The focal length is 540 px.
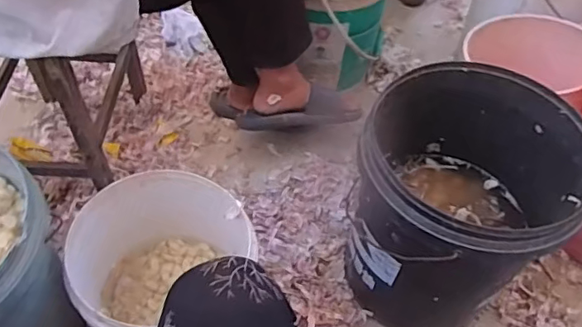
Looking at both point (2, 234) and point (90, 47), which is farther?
point (90, 47)

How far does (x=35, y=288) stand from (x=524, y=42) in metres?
0.946

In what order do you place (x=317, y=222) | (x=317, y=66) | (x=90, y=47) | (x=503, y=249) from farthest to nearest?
(x=317, y=66) > (x=317, y=222) > (x=90, y=47) > (x=503, y=249)

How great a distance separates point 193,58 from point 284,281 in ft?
2.088

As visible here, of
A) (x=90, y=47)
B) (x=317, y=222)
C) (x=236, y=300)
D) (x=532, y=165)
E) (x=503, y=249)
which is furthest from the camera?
(x=317, y=222)

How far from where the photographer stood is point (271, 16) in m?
0.973

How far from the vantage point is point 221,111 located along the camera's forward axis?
1.240m

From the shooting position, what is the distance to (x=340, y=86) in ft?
4.082

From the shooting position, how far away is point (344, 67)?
123.2 centimetres

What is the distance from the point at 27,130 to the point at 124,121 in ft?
0.686

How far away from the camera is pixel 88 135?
0.901 m

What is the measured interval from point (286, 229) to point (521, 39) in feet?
1.869

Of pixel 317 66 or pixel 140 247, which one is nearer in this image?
pixel 140 247

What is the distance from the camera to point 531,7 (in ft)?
3.764

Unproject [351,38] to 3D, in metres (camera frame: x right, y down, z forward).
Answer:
(0.122, -0.252, 1.163)

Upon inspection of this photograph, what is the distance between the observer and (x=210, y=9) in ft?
3.155

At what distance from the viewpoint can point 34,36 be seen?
2.418 feet

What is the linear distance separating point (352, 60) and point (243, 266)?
819mm

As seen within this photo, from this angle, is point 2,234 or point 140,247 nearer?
point 2,234

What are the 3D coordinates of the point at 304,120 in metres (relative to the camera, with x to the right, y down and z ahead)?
(0.024, -0.082, 1.099)

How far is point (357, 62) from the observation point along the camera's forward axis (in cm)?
123.8

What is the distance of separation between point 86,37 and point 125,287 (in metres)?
0.388

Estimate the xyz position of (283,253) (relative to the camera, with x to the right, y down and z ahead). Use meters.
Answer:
(-0.015, 0.169, 0.997)
